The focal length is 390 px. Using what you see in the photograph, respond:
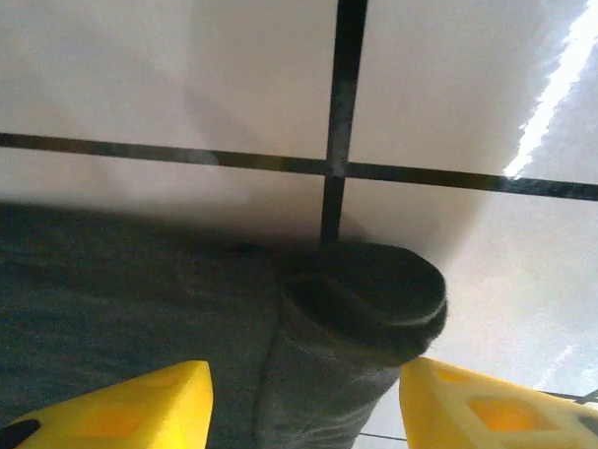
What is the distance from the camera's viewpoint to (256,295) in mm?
100

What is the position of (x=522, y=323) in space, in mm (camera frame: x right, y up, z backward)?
(63, -28, -109)

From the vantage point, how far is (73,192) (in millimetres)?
91

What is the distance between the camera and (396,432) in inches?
8.39

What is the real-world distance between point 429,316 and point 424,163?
3.4 centimetres

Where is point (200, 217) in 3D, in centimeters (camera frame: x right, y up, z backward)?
(-2.3, 0.2, -9.1)

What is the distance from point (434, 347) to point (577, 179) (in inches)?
2.96

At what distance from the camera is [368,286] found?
88mm

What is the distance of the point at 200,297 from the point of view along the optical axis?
0.340ft

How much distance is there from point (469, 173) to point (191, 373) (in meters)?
0.067

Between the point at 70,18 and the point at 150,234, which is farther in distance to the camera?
the point at 150,234

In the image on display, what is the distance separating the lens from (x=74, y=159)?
8.2 centimetres

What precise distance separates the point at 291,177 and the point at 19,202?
71 millimetres

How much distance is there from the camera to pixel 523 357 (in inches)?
4.93

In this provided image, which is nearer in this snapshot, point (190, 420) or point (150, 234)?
point (190, 420)

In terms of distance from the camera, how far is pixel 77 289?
11.0 centimetres

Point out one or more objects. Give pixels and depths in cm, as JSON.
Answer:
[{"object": "black t-shirt", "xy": [362, 306], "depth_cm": 8.7}]

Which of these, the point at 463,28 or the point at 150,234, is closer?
the point at 463,28
